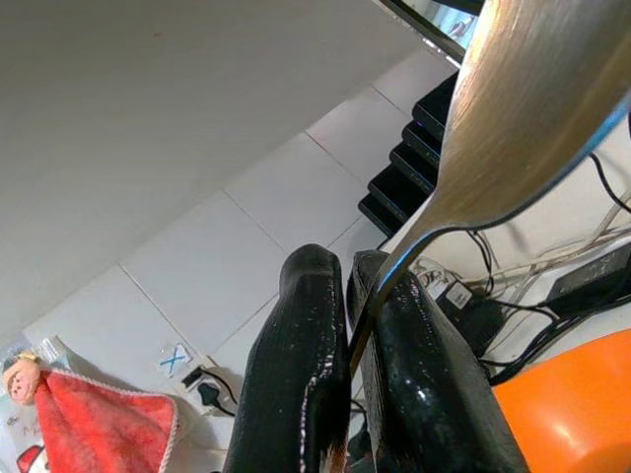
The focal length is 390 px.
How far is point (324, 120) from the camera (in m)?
1.052
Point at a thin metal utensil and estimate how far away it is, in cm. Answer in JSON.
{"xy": [544, 84], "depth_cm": 6.7}
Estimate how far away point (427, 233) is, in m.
0.069
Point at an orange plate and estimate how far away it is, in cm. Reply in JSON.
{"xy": [566, 408], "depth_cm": 31.5}
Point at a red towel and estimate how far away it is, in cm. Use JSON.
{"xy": [100, 428], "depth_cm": 66.8}
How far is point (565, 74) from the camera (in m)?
0.063
